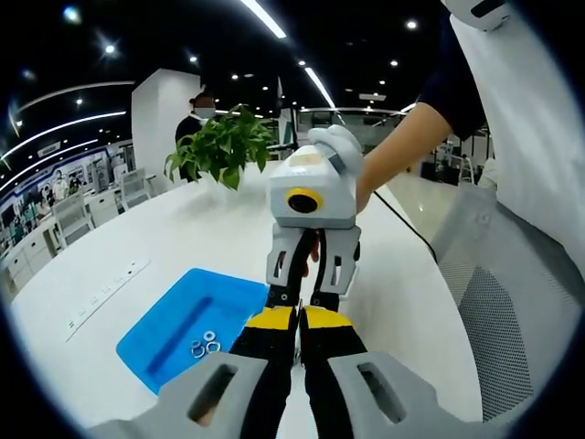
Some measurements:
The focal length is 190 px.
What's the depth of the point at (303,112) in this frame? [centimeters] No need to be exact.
517 centimeters
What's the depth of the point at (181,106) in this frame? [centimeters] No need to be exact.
249 centimeters
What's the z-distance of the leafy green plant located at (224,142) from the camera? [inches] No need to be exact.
20 inches
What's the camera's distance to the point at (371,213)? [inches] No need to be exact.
20 inches
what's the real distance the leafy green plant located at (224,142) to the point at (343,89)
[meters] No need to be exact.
5.43 meters
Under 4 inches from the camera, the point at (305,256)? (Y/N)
N
